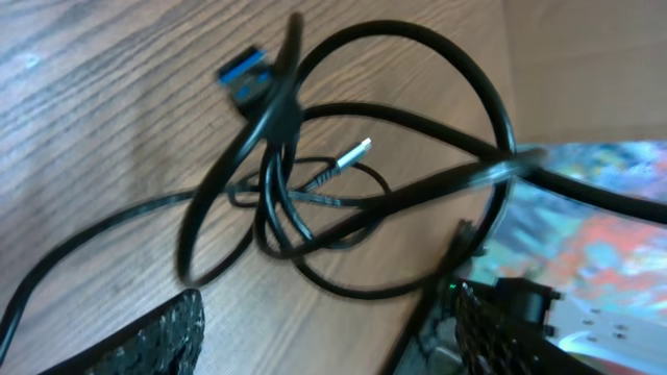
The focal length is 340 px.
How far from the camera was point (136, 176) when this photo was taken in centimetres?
21.9

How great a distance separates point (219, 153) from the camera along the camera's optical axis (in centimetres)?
26.3

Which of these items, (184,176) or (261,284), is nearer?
(184,176)

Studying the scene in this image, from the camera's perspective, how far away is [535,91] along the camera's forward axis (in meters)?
0.807

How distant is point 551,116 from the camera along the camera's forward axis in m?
0.821

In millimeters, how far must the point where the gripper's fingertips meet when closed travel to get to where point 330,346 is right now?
315

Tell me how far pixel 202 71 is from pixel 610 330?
49.7cm

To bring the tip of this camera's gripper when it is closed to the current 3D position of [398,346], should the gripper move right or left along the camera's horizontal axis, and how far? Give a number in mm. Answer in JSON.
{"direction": "right", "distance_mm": 92}

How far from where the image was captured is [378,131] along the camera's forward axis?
0.417 meters

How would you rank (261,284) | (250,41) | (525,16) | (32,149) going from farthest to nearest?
(525,16) → (261,284) → (250,41) → (32,149)

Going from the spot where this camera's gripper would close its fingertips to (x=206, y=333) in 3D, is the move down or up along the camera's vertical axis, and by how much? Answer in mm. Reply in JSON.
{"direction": "down", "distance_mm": 81}

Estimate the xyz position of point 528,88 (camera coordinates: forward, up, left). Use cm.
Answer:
(81.1, 24.1, -46.9)

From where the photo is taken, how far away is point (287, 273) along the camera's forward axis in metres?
0.322

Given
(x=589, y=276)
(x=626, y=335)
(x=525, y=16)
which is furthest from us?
(x=589, y=276)

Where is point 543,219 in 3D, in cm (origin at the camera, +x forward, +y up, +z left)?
(102.3, -9.5, -63.5)

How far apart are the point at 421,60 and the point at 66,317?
477mm

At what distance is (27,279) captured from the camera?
183 mm

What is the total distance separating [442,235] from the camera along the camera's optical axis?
22.65 inches

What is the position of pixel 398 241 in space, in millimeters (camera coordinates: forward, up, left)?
(468, -74, -88)

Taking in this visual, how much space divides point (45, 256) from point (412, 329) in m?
0.441

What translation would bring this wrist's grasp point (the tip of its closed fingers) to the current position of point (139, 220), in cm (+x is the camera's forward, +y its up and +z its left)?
(12.7, 1.2, 12.9)

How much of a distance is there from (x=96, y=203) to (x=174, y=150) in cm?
5.8

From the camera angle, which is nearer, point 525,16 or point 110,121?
point 110,121

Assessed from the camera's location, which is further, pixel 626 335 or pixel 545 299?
pixel 545 299

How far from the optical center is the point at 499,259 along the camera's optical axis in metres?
1.194

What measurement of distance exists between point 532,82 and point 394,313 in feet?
2.169

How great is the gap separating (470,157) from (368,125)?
1.072 feet
